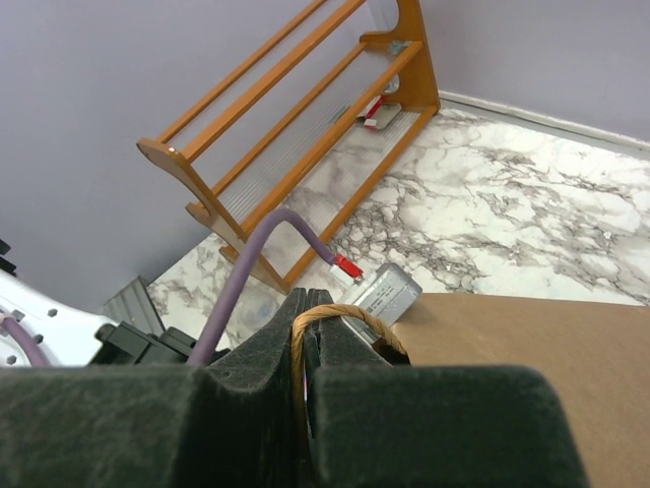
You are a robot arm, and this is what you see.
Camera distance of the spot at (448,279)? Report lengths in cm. 56.2 centimeters
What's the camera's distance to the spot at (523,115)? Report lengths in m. 0.709 meters
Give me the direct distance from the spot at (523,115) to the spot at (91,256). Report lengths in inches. 33.7 inches
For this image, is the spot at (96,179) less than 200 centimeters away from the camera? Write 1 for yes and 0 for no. 1
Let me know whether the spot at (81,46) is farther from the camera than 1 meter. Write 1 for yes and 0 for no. 0
